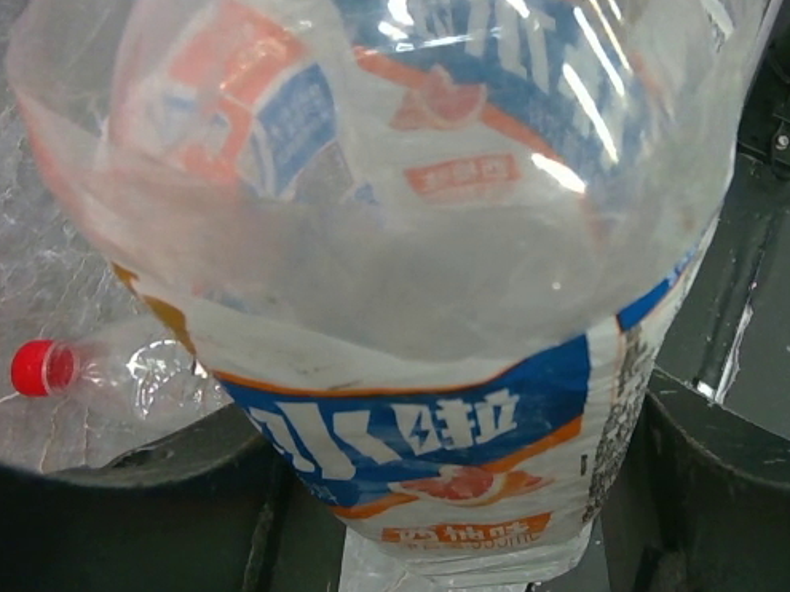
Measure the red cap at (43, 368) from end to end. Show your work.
Actual span ≈ 3.0 cm
Edge pixels: (43, 340), (43, 394)
Span in pixels = 394 - 340 = 54 px
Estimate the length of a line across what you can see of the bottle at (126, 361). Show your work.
Actual span ≈ 5.8 cm
Edge pixels: (110, 419), (139, 316)
Span in pixels = √((139 - 110)² + (419 - 316)²) = 107 px
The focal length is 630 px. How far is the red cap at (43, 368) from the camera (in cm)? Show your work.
Distance = focal length × actual span / span in pixels = 630 × 3.0 / 54 = 35.0 cm
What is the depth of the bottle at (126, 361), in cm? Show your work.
Distance = focal length × actual span / span in pixels = 630 × 5.8 / 107 = 34.1 cm
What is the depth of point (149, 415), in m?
0.34
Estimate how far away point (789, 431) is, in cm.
39.0
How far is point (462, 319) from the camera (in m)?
0.04
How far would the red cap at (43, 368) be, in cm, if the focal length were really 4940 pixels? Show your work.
Distance = focal length × actual span / span in pixels = 4940 × 3.0 / 54 = 274.4 cm
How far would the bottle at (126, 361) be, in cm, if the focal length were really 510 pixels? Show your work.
Distance = focal length × actual span / span in pixels = 510 × 5.8 / 107 = 27.6 cm
